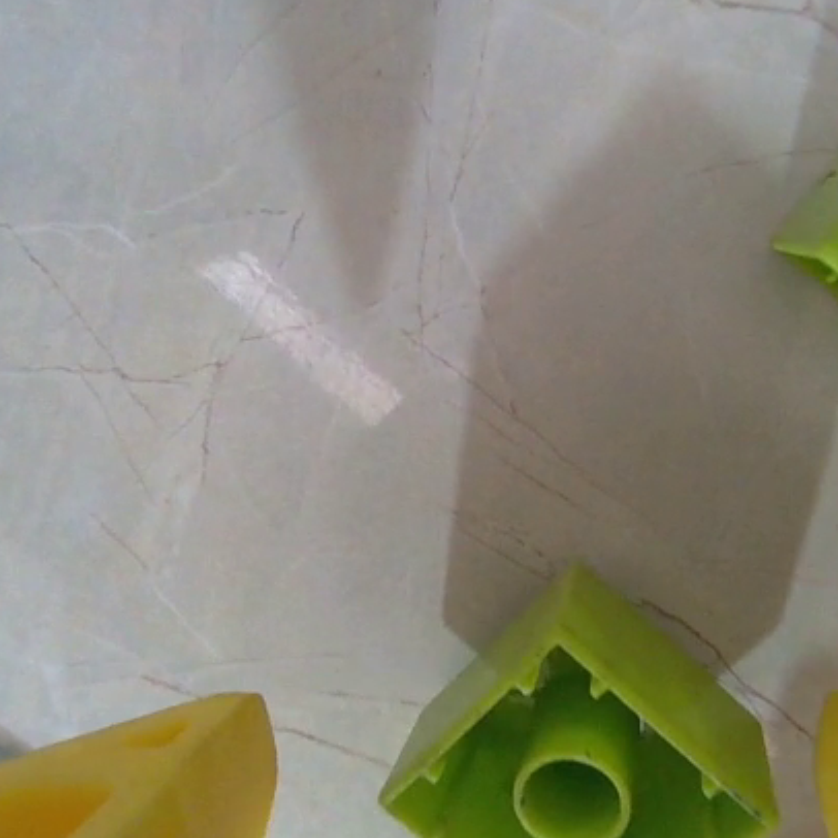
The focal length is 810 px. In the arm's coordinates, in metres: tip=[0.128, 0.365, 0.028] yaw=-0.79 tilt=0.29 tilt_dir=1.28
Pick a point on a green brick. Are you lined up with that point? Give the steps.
Green brick: at (576, 806)
Spot straight below the gripper: (542, 733)
Gap right in the picture ≈ 0.004 m
Gap up in the picture ≈ -0.006 m
Picture right, in the arm's axes = (cos(yaw), sin(yaw)) = (cos(-0.79), sin(-0.79)) = (0.704, -0.710)
Picture up, in the arm's axes = (-sin(yaw), cos(yaw)) = (0.710, 0.704)
Move = gap right · picture right + gap up · picture up = 0.004 · (0.704, -0.710) + (-0.006) · (0.710, 0.704) = (-0.001, -0.007) m
New position = tip + move = (0.128, 0.365) + (-0.001, -0.007) = (0.127, 0.358) m
Distance to move = √((-0.001)² + (-0.007)²) = 0.007 m
Lined up (within 0.02 m)? 0.007 < 0.02, so yes
